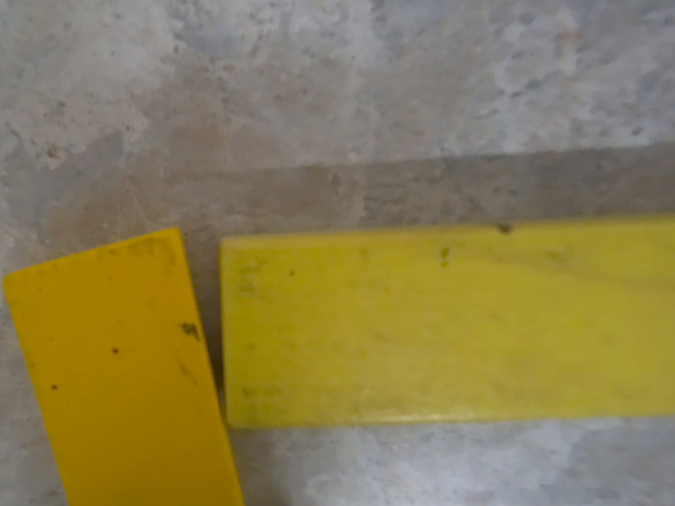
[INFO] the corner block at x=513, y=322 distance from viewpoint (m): 0.083
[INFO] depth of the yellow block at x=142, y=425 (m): 0.070
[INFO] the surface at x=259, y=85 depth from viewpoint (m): 0.082
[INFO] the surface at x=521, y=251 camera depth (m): 0.082
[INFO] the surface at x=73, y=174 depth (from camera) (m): 0.074
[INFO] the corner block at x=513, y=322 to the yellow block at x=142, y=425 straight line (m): 0.060
